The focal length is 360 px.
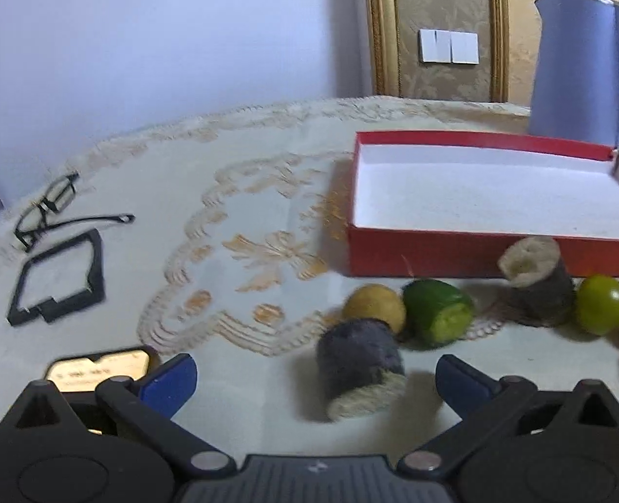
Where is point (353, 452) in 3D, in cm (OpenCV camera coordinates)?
(1.7, 8.0, 12.8)

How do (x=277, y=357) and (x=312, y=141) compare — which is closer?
(x=277, y=357)

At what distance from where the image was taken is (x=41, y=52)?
0.700 metres

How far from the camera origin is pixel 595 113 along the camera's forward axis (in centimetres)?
33.6

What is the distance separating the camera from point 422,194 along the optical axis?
0.296m

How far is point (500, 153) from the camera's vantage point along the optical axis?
0.330 meters

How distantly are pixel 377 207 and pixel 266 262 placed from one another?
10.3 cm

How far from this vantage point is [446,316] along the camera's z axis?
0.157 meters

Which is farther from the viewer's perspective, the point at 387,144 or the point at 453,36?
the point at 453,36

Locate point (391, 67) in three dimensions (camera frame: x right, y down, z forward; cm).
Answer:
(20.2, -46.2, 80.9)

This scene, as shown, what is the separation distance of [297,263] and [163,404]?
14.2cm

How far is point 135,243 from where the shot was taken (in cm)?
28.3

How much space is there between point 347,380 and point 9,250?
1.350 ft

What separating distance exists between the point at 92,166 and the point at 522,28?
1.146 meters

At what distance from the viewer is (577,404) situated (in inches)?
2.63

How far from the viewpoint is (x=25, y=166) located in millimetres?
863

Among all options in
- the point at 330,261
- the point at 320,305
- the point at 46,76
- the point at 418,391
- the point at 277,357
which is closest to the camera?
the point at 418,391
